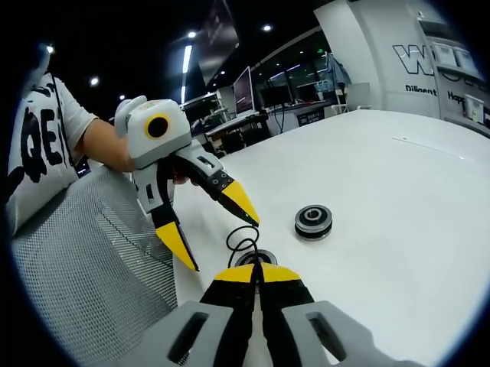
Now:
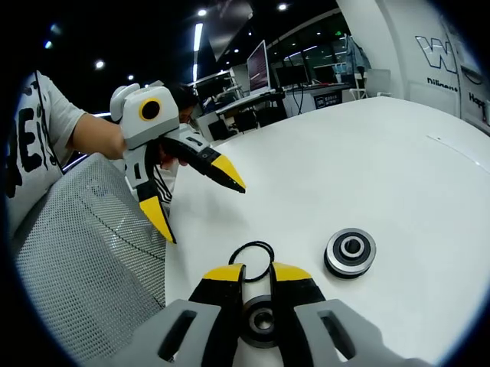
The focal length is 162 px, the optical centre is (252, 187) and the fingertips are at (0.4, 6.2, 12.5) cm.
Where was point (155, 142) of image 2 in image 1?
[166, 160]
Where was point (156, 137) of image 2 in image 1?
[166, 155]
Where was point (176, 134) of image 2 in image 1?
[188, 152]
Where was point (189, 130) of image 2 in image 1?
[201, 147]
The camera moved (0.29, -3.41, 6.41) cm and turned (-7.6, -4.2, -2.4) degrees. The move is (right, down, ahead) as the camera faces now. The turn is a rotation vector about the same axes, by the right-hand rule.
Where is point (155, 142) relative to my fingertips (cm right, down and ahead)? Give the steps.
Same point in image 1: (166, 160)
Lens distortion: too large to triangulate
Estimated depth ≈ 18.2 cm
Right of the camera ≈ -12.8 cm
Down from the camera ≈ -6.0 cm
From the fingertips = (right, down, depth) - fingertips = (-12.8, -6.0, 18.2) - (0.4, 6.2, 12.5) = (-13.2, -12.2, 5.7) cm
Between the fingers? no
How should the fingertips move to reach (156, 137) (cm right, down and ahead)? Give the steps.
Same point in image 1: (166, 155)
Lens distortion: too large to triangulate
Estimated depth ≈ 17.2 cm
Right of the camera ≈ -12.1 cm
Down from the camera ≈ -6.4 cm
From the fingertips = (right, down, depth) - fingertips = (-12.1, -6.4, 17.2) - (0.4, 6.2, 12.5) = (-12.5, -12.6, 4.7) cm
Between the fingers? no
